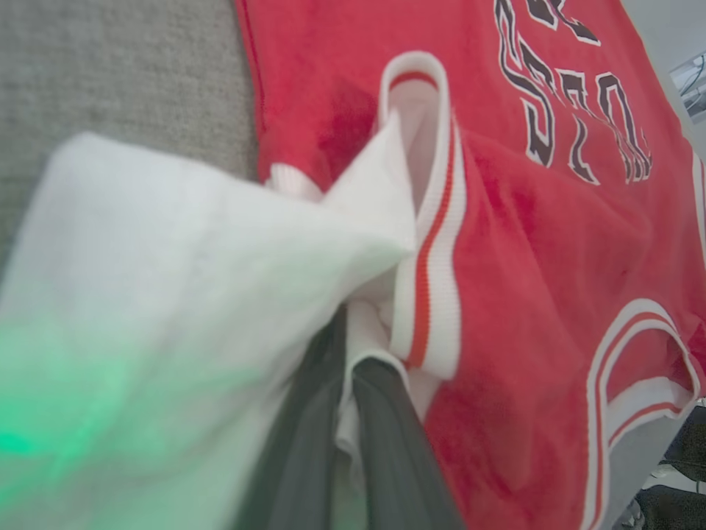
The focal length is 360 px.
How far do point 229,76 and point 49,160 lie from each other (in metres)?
0.04

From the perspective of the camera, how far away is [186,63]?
67mm

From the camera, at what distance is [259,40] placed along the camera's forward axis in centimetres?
7.7

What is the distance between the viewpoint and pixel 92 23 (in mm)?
60

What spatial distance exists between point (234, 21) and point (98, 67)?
0.03 m

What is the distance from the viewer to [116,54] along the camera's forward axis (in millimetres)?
61

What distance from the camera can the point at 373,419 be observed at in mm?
64

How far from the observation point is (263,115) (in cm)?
7.5

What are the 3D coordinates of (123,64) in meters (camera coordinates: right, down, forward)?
(-0.041, -0.036, 0.062)

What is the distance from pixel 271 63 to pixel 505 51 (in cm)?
10.3

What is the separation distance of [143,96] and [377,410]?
71mm

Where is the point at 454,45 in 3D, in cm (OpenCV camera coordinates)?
(3.5, -7.6, 12.1)

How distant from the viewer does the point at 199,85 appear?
6.8 cm

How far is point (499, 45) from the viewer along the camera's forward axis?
13.3 cm

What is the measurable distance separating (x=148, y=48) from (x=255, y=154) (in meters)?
0.03

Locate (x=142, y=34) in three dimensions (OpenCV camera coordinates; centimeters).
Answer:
(-3.9, -4.3, 6.4)

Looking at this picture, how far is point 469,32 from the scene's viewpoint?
12.6 centimetres
